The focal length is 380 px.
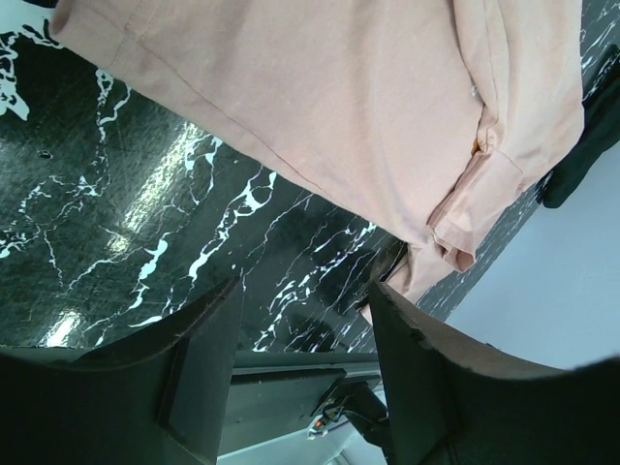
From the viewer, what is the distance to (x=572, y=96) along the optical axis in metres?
0.497

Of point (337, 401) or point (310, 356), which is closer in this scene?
point (310, 356)

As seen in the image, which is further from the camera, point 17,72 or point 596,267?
point 596,267

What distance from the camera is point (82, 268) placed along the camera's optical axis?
0.199 m

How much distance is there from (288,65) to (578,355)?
82.9 cm

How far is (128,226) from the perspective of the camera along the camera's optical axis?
0.202m

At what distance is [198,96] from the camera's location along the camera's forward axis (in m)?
0.180

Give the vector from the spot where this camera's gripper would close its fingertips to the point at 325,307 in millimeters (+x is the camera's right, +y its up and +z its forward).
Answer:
(17, -59, 263)

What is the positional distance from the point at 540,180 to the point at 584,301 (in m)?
0.275

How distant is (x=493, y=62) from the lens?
31.4cm

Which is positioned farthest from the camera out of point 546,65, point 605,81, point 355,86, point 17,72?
point 605,81

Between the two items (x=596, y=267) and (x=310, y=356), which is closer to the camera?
(x=310, y=356)

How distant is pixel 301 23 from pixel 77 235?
157 millimetres

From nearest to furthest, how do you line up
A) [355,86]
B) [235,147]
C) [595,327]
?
[235,147] → [355,86] → [595,327]

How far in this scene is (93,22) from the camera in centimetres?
13.7

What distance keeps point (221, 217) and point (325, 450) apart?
0.744 meters

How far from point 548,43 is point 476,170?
139 millimetres

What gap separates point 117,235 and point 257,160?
89 millimetres

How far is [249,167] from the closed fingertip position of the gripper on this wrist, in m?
0.110

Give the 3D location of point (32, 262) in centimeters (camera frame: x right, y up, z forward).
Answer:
(-13.4, -1.3, 18.0)

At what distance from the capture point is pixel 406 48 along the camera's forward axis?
25.5cm

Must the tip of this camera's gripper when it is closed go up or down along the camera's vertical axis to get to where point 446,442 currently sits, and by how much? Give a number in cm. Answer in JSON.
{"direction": "down", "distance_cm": 1.9}

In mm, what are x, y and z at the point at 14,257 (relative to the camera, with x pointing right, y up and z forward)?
(-138, -10, 173)

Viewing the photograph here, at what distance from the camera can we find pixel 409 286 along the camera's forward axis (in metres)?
0.469

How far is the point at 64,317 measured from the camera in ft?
0.686

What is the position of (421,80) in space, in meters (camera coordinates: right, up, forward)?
(0.084, 0.118, 0.286)

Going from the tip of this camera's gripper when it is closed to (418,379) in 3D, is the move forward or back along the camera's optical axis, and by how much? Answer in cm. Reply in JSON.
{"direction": "back", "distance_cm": 6.3}
